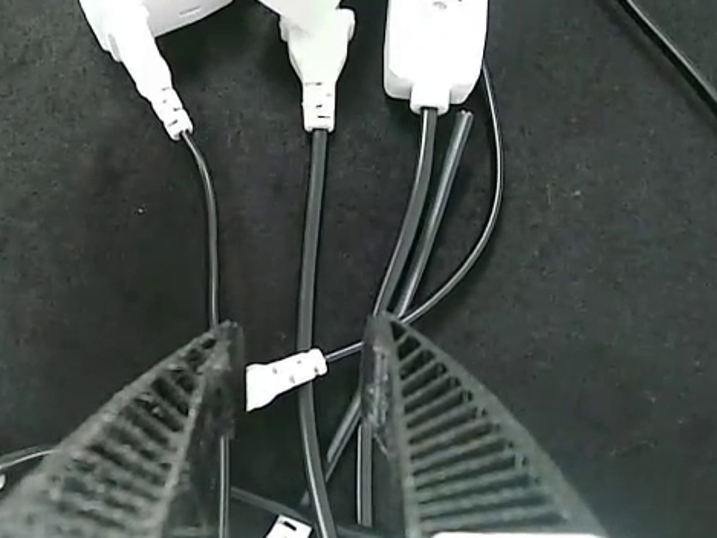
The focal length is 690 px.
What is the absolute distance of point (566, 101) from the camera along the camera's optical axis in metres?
0.23

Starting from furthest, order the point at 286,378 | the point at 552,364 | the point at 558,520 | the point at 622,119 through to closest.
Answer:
the point at 622,119
the point at 552,364
the point at 286,378
the point at 558,520

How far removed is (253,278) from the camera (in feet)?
0.68

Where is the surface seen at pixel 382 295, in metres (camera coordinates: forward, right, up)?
(0.205, 0.007, -0.008)

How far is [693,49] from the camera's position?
241 millimetres

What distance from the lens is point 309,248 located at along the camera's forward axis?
0.686 ft

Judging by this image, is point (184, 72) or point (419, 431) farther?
point (184, 72)

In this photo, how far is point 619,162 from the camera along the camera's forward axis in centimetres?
22.9

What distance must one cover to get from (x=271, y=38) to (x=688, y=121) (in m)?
0.14

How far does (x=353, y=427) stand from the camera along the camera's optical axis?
0.20 metres

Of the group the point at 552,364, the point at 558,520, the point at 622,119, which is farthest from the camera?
the point at 622,119

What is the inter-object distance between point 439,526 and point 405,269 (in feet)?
0.42

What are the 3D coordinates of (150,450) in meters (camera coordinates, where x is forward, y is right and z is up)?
(0.097, -0.029, -0.026)

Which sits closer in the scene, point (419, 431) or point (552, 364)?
point (419, 431)

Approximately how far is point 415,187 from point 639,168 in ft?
0.25

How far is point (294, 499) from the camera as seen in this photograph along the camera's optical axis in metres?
0.20

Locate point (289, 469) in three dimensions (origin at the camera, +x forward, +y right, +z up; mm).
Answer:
(197, -20, -57)

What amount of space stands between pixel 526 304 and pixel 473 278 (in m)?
0.02

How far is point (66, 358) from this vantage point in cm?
19.8

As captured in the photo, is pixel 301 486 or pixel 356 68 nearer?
pixel 301 486

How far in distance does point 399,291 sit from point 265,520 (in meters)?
0.08

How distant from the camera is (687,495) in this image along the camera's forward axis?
0.21 m

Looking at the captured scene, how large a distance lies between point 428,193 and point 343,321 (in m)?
0.05
